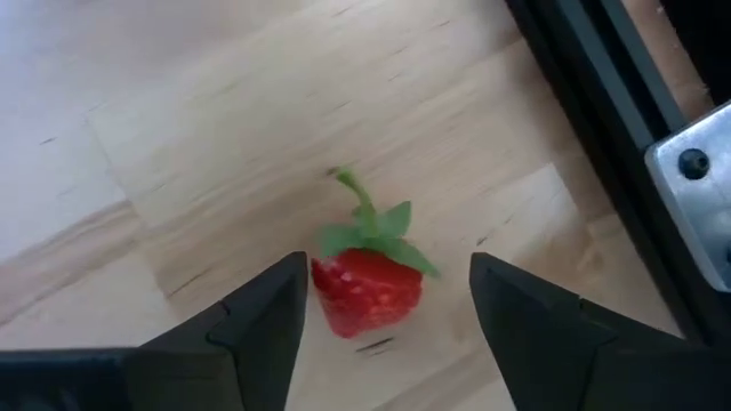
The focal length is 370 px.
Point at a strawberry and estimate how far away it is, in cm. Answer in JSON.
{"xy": [369, 267], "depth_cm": 10.6}
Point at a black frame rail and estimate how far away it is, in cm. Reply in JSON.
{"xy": [579, 32], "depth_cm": 11.5}
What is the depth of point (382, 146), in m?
0.13
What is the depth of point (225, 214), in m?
0.12
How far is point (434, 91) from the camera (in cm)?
13.0
